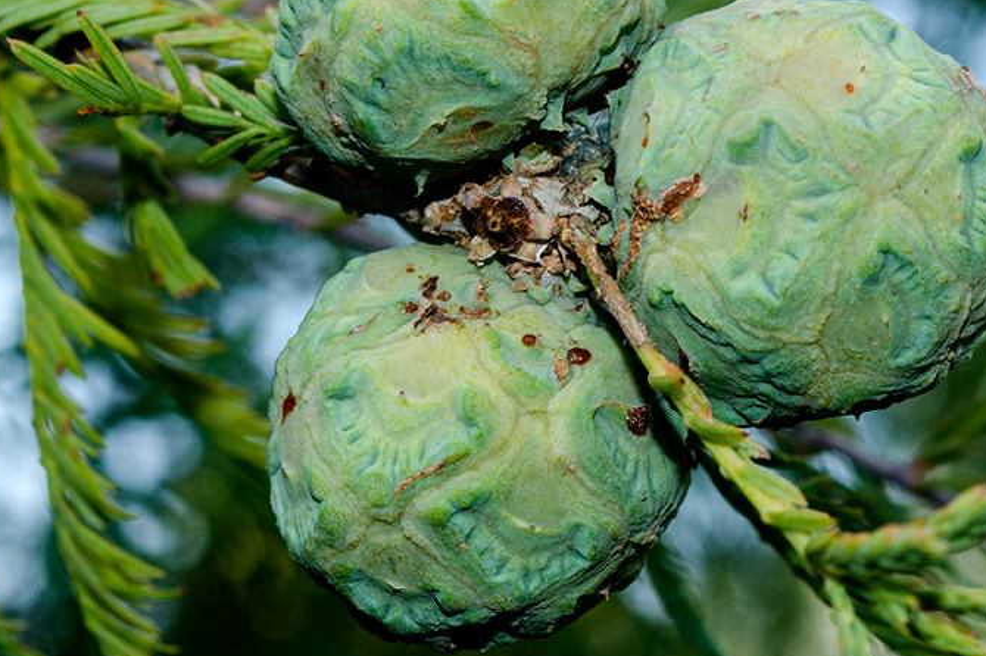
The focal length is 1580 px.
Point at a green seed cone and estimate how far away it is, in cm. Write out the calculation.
Pixel: (814, 208)
Edges: (690, 19), (930, 383)
Size in pixels = sqrt((930 - 690)^2 + (383 - 19)^2) = 436 px
Physical size: about 2.5 cm
Distance from the camera = focal length * physical size / size in pixels = 1580 * 2.5 / 436 = 9.1 cm
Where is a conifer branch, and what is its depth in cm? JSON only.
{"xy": [90, 496], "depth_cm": 11.3}
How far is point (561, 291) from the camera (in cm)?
9.9
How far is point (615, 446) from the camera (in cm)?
9.4
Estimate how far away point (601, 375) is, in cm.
9.5
